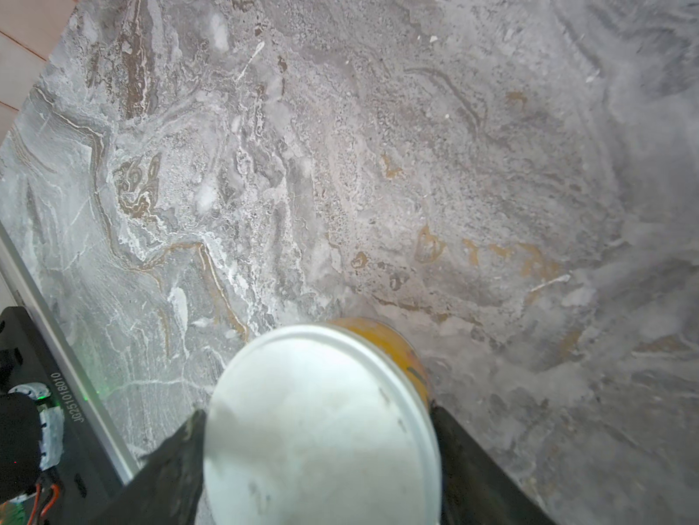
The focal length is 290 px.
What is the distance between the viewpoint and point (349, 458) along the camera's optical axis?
0.069 meters

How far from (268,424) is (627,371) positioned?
0.439 ft

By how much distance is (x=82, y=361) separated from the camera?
0.193m

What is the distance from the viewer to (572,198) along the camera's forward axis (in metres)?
0.134

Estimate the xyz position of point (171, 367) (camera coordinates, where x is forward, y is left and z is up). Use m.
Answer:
(0.173, 0.112, -0.062)

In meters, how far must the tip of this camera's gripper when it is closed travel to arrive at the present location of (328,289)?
0.070

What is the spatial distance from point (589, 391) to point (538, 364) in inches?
0.70

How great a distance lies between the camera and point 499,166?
142 millimetres

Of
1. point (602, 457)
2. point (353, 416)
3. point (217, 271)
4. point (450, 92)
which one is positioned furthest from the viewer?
point (217, 271)

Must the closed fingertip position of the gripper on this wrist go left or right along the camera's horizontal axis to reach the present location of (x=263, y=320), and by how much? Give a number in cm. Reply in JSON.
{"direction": "left", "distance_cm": 3.7}

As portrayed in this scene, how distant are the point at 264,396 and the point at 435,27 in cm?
18.2

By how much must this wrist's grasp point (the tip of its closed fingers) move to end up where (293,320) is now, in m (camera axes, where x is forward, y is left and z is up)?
(0.063, 0.019, 0.019)

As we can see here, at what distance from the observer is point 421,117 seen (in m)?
0.154

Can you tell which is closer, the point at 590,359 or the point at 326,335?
the point at 326,335

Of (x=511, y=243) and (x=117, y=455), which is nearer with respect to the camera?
(x=511, y=243)

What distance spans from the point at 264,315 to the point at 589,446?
0.149 metres

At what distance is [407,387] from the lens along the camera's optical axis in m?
0.069

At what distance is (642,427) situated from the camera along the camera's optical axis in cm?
12.1

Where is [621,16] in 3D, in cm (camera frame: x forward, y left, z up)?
(13.8, -11.4, 9.8)

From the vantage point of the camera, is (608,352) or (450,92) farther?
(450,92)

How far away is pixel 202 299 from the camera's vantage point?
0.173 metres

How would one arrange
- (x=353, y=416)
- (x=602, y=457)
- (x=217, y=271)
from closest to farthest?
(x=353, y=416) < (x=602, y=457) < (x=217, y=271)

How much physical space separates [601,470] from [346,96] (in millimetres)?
191

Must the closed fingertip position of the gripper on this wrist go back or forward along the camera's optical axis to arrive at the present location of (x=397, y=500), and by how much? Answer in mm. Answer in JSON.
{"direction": "back", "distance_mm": 26}

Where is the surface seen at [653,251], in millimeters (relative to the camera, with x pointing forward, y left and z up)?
(126, -115, 4)

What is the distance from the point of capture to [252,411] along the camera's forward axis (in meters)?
0.075

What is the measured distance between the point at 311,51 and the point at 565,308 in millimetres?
182
